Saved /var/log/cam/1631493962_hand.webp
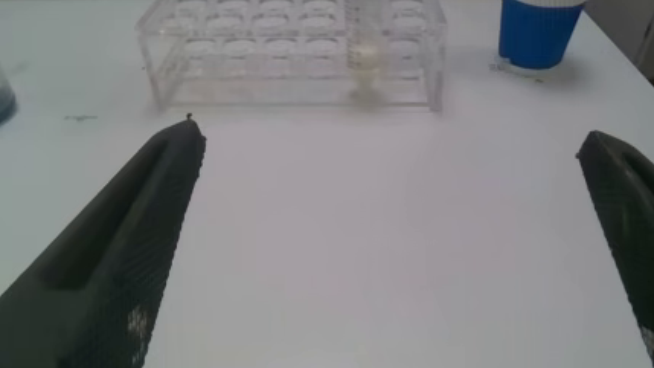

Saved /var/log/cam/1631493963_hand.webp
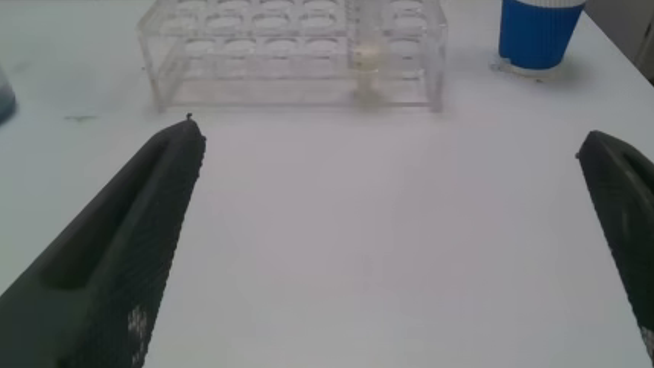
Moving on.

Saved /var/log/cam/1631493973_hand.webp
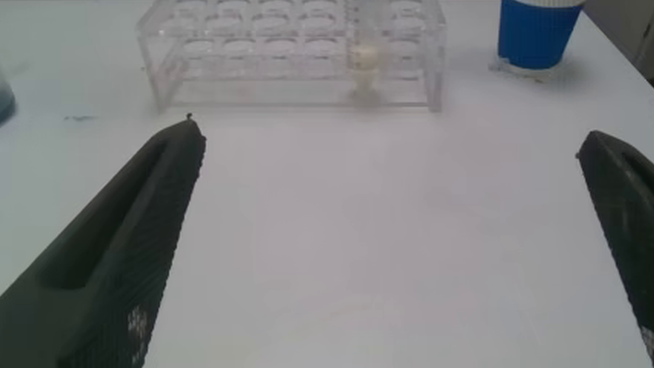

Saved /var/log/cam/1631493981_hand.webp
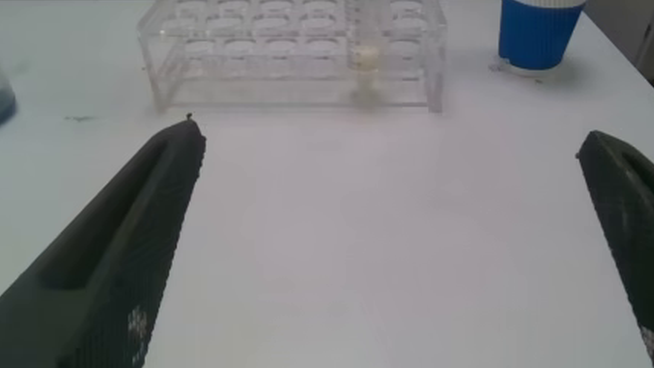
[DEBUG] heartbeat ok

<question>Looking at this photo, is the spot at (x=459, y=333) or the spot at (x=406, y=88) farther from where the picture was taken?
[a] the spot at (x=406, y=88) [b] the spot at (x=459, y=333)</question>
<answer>[a] the spot at (x=406, y=88)</answer>
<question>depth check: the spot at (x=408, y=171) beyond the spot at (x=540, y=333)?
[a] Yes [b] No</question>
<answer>[a] Yes</answer>
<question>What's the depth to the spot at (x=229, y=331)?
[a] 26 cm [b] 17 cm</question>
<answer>[a] 26 cm</answer>
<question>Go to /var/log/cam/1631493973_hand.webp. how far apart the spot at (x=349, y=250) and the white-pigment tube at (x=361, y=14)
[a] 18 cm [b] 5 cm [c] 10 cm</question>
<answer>[a] 18 cm</answer>
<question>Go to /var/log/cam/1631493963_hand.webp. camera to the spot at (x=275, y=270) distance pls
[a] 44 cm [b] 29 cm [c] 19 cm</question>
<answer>[b] 29 cm</answer>
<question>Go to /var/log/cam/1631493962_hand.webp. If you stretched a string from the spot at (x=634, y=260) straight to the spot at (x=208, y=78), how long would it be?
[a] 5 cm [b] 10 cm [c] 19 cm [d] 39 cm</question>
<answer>[d] 39 cm</answer>
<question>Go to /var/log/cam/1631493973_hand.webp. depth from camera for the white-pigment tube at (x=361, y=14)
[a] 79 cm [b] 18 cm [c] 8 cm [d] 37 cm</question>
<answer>[d] 37 cm</answer>
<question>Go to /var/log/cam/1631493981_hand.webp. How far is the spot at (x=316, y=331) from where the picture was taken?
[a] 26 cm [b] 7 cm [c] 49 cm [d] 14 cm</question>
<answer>[a] 26 cm</answer>
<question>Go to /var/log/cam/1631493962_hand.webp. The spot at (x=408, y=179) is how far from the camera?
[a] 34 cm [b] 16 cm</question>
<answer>[a] 34 cm</answer>
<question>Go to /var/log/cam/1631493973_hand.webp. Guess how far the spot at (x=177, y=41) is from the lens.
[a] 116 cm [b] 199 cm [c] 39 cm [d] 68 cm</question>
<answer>[c] 39 cm</answer>
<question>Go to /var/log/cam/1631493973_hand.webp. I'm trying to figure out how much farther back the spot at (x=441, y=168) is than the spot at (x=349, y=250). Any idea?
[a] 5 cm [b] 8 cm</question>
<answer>[a] 5 cm</answer>
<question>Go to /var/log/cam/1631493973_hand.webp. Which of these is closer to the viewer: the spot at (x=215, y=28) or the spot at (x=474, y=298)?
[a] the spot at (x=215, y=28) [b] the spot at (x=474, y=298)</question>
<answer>[b] the spot at (x=474, y=298)</answer>
